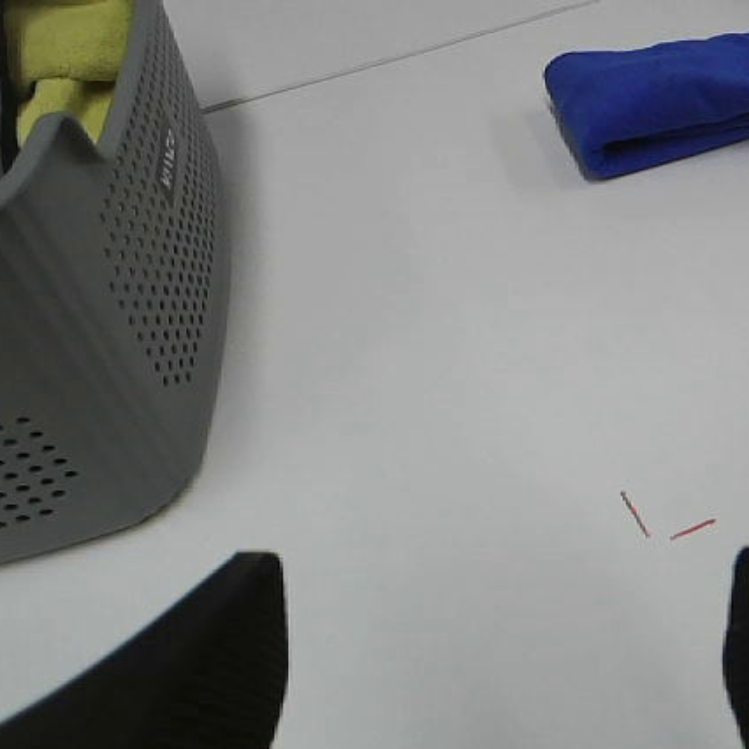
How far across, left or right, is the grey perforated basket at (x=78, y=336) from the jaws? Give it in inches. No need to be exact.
Left 6 inches.

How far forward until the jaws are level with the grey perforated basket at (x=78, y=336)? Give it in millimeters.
225 millimeters.

